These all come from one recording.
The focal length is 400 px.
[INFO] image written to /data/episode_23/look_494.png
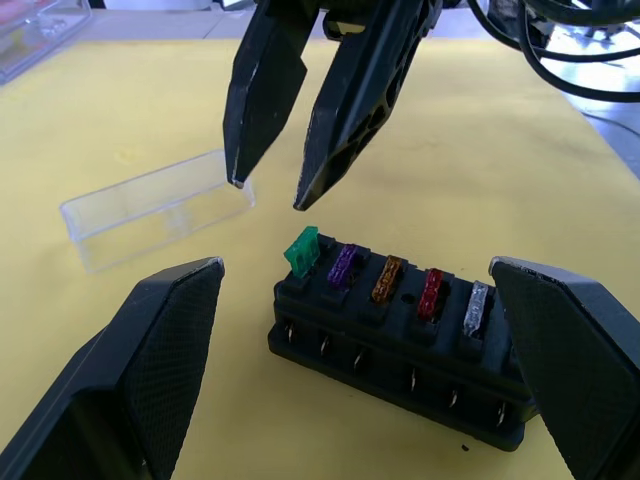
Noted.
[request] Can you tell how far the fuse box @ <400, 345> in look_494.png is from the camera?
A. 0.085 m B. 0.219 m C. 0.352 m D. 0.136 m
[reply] D
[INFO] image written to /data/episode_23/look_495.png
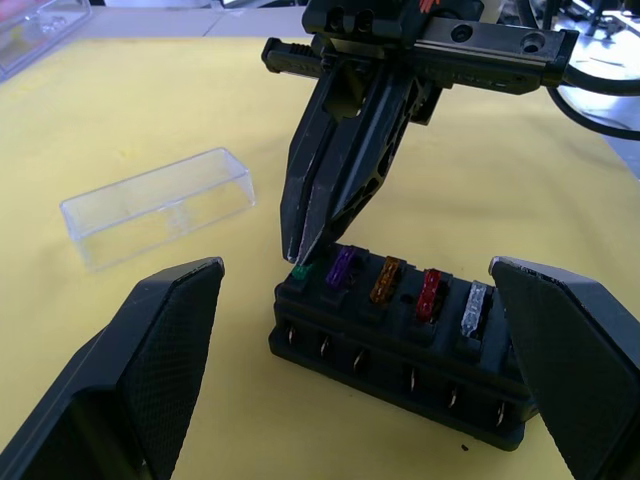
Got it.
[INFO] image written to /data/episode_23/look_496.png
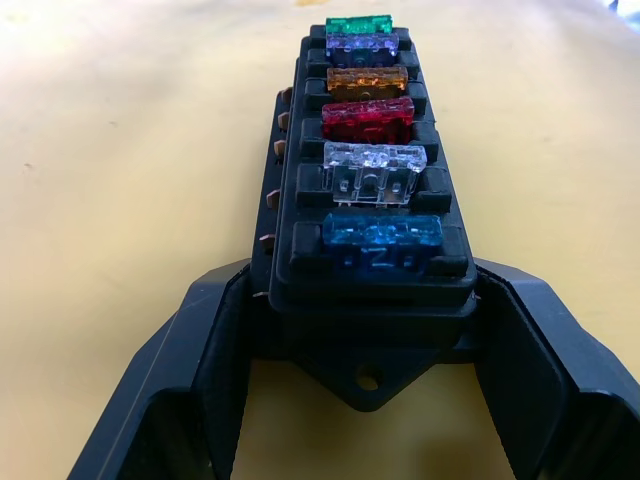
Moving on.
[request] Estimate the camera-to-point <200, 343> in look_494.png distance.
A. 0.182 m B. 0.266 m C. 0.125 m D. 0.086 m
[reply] D
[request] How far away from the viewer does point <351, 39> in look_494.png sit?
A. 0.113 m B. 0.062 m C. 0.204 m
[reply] A
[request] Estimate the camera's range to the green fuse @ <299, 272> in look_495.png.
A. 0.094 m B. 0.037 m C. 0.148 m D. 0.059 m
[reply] C
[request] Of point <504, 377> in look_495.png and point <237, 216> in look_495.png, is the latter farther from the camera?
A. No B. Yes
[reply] B
